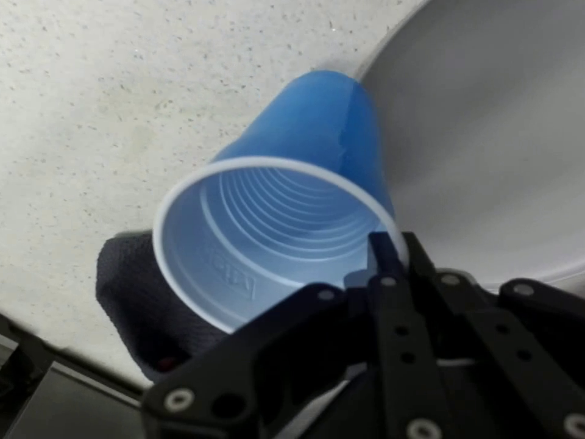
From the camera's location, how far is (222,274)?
193 millimetres

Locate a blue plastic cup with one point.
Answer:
[315, 124]

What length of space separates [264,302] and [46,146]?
21.6 centimetres

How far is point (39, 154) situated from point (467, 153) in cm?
29.9

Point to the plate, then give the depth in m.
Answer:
[540,140], 0.291 m

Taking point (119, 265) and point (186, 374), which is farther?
point (119, 265)

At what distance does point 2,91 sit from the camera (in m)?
0.290

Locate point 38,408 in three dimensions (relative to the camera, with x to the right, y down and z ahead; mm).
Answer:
(-234, 174, 424)

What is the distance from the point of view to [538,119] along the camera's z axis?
0.923 feet

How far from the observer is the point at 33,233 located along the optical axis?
0.371 metres

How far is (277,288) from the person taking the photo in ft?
0.664

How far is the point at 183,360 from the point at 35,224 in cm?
16.6

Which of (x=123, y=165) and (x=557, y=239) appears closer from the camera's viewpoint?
(x=123, y=165)

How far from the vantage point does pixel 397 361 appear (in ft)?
0.279

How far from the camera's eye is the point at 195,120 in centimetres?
29.8

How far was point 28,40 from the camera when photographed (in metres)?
0.268

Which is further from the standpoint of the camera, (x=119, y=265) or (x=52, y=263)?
(x=52, y=263)

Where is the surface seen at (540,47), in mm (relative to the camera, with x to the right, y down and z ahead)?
(145, -101, 253)

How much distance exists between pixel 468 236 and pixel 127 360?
37.4 cm
